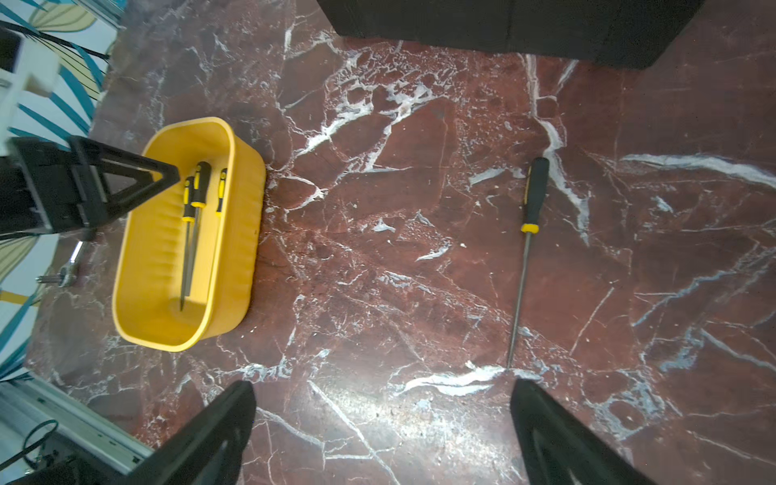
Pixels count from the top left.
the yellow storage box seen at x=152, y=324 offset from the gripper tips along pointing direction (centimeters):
19
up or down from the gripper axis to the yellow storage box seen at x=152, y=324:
down
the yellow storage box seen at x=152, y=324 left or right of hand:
left
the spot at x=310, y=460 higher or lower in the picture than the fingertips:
lower
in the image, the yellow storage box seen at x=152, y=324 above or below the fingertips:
above
